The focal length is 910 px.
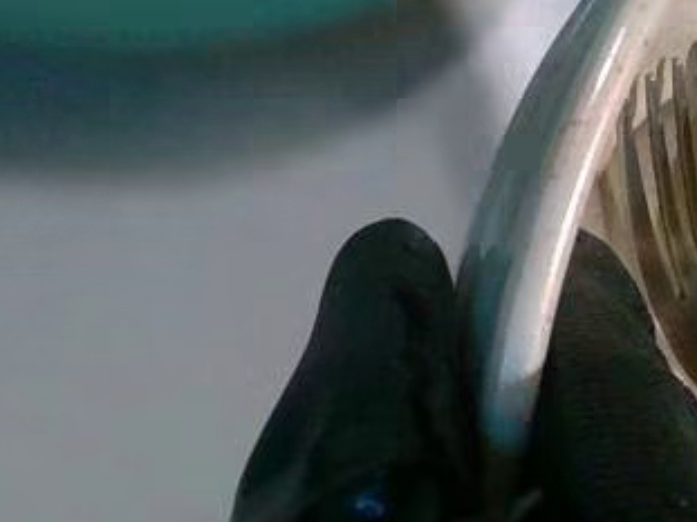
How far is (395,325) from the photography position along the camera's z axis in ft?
0.22

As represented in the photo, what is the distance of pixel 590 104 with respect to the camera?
6.5 centimetres

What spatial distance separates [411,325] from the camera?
66 millimetres

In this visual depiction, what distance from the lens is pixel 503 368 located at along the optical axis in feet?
0.23

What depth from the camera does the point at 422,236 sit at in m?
0.07

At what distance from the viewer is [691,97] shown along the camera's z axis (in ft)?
0.41

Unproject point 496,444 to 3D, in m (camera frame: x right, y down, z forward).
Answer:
(0.011, 0.014, 0.070)

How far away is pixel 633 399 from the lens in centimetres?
6.6

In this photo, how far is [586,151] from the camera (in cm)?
6.5

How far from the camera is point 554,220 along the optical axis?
0.07m
